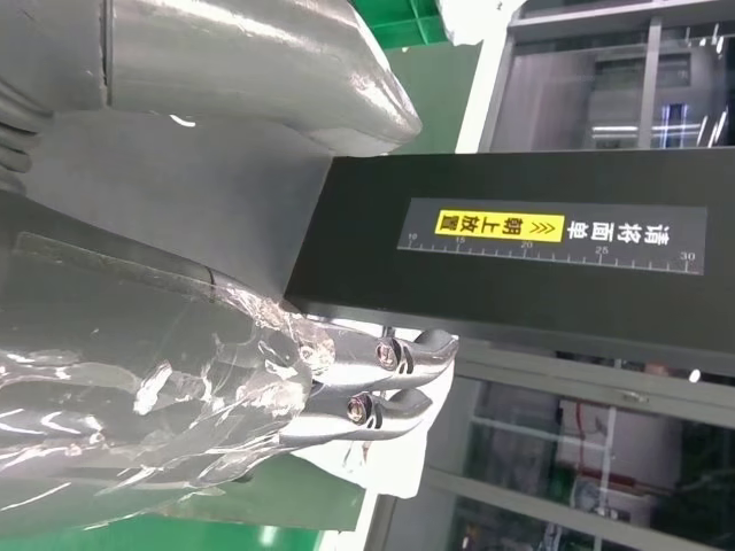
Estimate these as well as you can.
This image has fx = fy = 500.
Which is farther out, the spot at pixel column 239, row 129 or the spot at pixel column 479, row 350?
That's the spot at pixel column 479, row 350.
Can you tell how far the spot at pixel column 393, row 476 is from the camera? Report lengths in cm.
Around 54.2 cm.
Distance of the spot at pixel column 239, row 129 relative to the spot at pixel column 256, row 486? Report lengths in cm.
My estimate is 33.5 cm.
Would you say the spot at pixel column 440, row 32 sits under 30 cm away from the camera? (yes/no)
No
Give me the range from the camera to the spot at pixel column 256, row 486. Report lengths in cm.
It's about 47.6 cm away.
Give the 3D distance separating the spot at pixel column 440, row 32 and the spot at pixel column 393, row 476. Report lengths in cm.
Looks like 47.5 cm.
